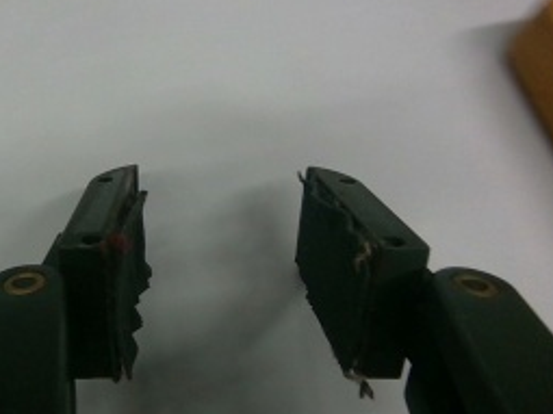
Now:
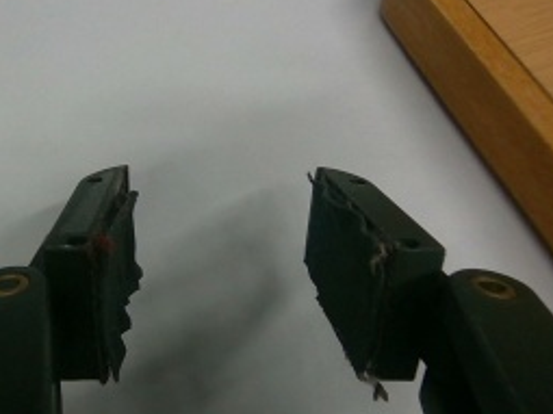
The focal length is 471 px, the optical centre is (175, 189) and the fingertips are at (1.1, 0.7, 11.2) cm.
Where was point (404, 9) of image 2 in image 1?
[538, 54]
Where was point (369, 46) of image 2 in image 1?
[486, 88]
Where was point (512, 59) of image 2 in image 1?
out of view
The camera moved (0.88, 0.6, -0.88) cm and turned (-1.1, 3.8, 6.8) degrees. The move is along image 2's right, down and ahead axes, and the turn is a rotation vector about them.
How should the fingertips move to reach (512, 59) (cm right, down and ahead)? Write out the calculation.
Match in image 1: out of view, so can't triangulate
Depth by eye ≈ 11.9 cm
Right of the camera = (x − centre x) × depth / focal length = (512 − 175) × 11.9 / 471 = 8.5 cm
Down from the camera = (y − centre y) × depth / focal length = (59 − 189) × 11.9 / 471 = -3.3 cm
Offset = (right, down, depth) − fingertips = (8.5, -3.3, 11.9) − (1.1, 0.7, 11.2) = (7.4, -4.0, 0.7) cm
Would the fingertips close on that exact spot? no
